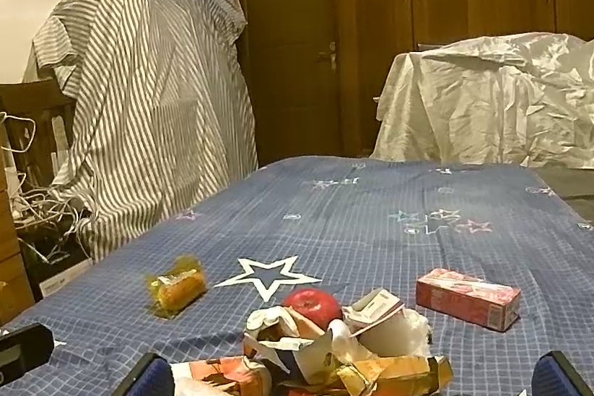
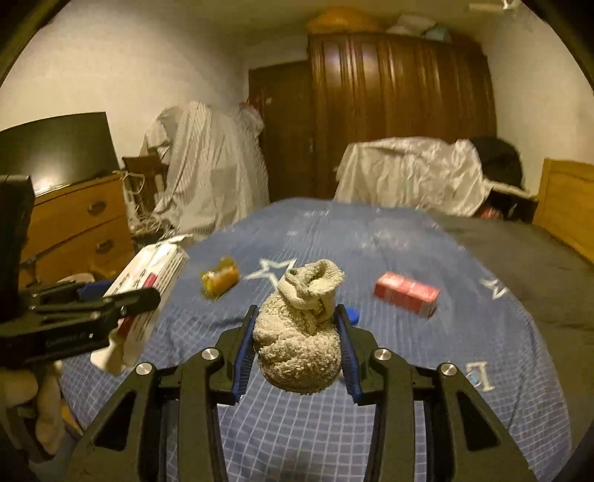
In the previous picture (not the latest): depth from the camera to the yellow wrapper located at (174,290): 53.5 cm.
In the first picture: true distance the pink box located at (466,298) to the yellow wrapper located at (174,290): 36.2 cm.
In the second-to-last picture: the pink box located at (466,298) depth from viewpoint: 50.8 cm.
